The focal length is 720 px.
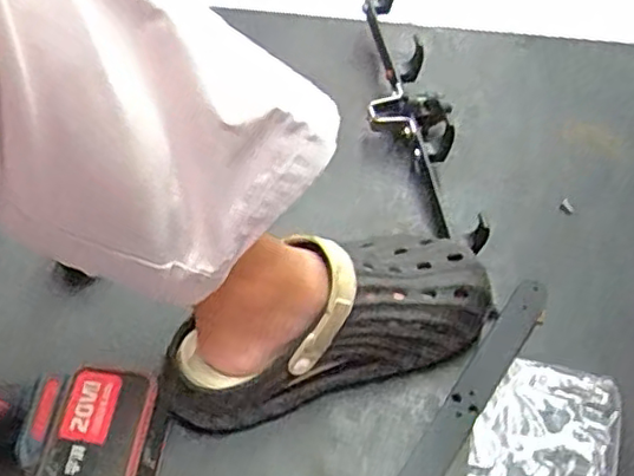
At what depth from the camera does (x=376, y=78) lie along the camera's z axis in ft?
2.74

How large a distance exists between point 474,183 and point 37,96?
1.757 ft

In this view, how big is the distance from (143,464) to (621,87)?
27.54 inches

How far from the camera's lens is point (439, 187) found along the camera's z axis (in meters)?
0.78

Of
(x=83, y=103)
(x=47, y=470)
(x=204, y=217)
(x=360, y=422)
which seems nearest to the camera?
(x=83, y=103)

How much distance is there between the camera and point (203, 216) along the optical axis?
45.2 cm

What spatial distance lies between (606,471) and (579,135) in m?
0.40

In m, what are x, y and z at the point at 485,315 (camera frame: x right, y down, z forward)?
(0.154, 0.072, 0.673)

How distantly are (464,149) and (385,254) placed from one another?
8.23 inches

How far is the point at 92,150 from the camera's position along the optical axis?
35.6cm

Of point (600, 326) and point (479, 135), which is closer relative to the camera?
point (600, 326)

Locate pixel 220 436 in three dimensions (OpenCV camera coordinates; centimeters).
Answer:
(-8.4, 17.2, 61.7)

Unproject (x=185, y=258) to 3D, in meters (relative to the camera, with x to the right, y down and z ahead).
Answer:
(-0.085, 0.013, 0.464)

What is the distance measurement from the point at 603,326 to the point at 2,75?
22.23 inches

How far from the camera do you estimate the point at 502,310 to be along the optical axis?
2.264 feet

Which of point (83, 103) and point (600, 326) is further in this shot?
point (600, 326)

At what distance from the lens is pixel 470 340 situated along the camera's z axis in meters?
0.67

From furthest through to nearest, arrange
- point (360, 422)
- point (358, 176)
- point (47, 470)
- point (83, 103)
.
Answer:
point (358, 176) → point (360, 422) → point (47, 470) → point (83, 103)

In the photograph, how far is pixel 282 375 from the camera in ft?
1.98

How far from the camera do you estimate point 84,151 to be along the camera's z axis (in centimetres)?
35.4

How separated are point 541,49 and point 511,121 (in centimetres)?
14.6

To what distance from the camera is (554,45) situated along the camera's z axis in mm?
936

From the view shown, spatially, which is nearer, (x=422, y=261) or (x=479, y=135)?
(x=422, y=261)
